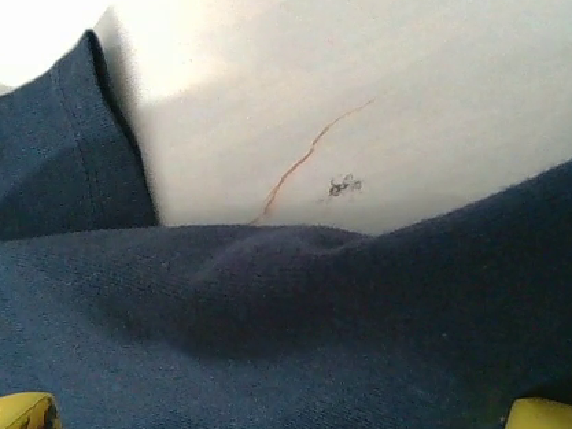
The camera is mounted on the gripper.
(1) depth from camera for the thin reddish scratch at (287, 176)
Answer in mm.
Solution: Roughly 115 mm.
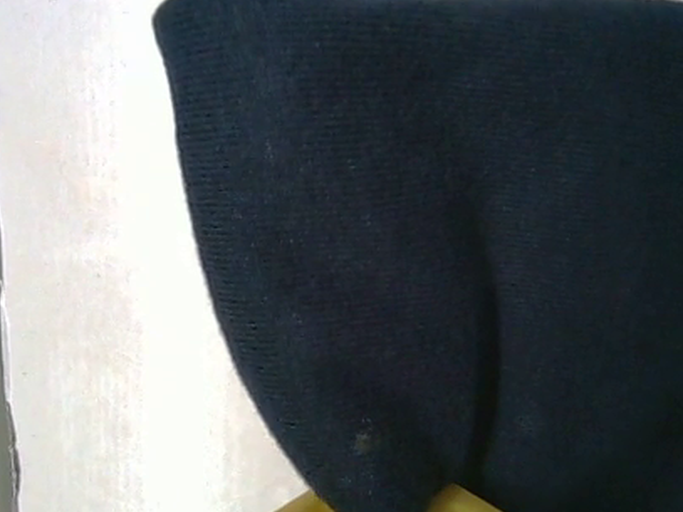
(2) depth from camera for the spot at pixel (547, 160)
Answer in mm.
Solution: Roughly 93 mm.
